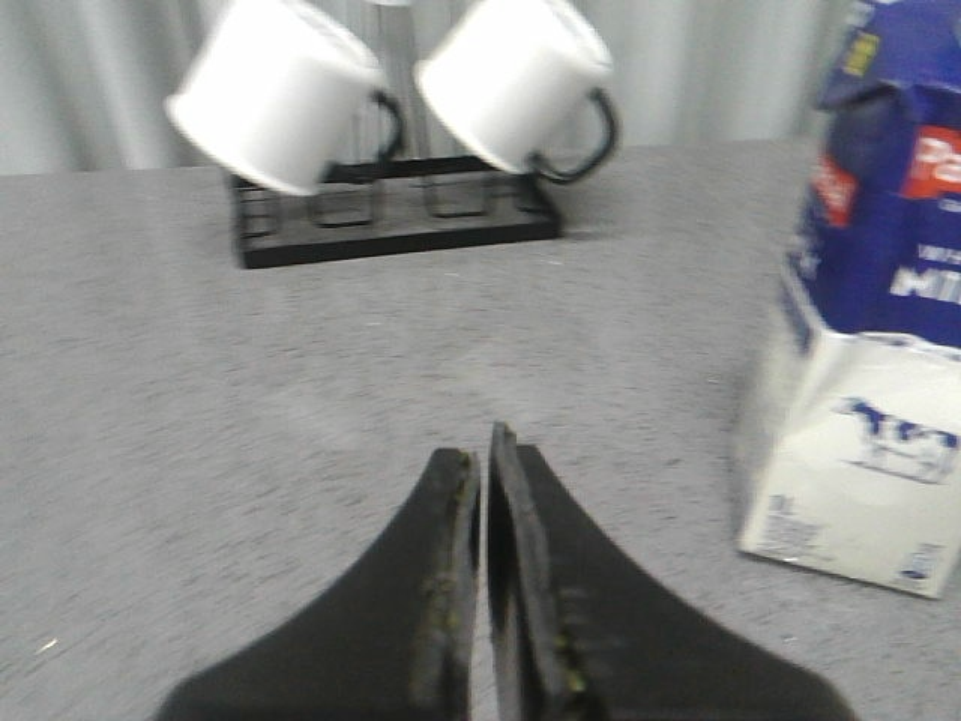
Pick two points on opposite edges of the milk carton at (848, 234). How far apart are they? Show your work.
Actual span ≈ 20.0 cm
Edge pixels: (848, 35), (848, 576)
Span in the image = 576 - 35 = 541 px
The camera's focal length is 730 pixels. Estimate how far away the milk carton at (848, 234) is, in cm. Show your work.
Depth = focal length × actual span / span in the image = 730 × 20.0 / 541 = 27.0 cm
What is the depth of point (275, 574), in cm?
29.4
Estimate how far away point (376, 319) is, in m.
0.445
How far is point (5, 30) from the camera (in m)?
0.558
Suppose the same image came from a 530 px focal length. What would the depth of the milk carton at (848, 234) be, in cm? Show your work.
Depth = focal length × actual span / span in the image = 530 × 20.0 / 541 = 19.6 cm
